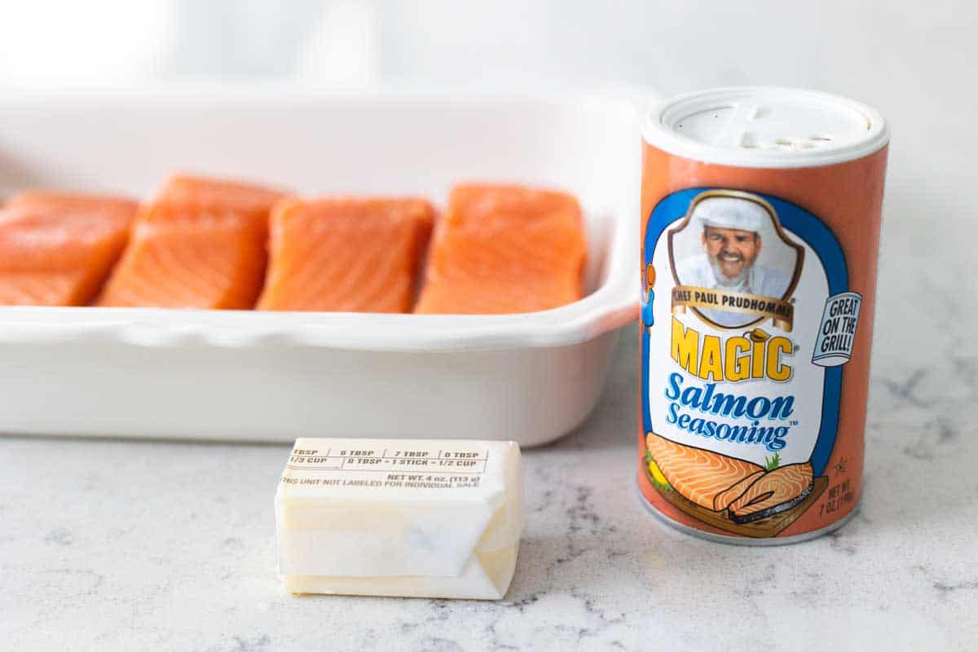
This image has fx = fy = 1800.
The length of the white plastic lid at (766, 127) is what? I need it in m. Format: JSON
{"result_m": 0.071}
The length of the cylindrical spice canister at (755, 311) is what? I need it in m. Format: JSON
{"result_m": 0.131}
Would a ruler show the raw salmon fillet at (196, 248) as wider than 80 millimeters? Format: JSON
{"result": false}
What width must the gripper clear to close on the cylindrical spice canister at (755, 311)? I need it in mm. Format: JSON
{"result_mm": 67}
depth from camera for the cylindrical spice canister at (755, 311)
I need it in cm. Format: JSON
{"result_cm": 51.0}
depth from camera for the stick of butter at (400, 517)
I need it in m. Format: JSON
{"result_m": 0.512}
